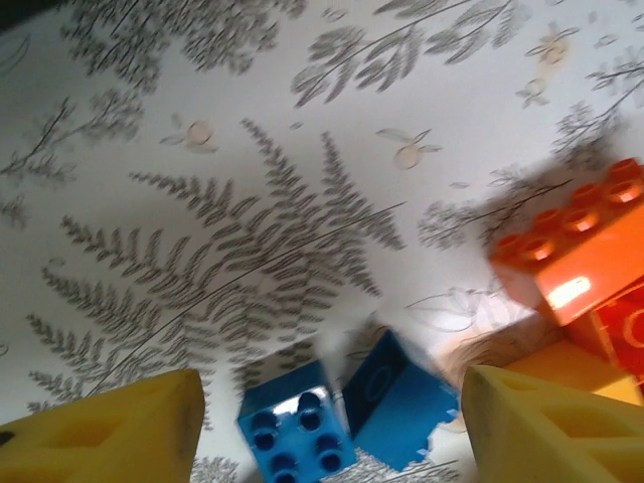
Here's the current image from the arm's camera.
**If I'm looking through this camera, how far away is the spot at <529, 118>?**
Approx. 0.140 metres.

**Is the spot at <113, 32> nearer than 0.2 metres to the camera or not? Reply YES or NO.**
YES.

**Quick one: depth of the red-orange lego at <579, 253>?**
Approx. 0.114 metres.

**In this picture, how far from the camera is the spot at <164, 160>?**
Approx. 0.136 metres.

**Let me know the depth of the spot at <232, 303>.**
Approx. 0.142 metres.

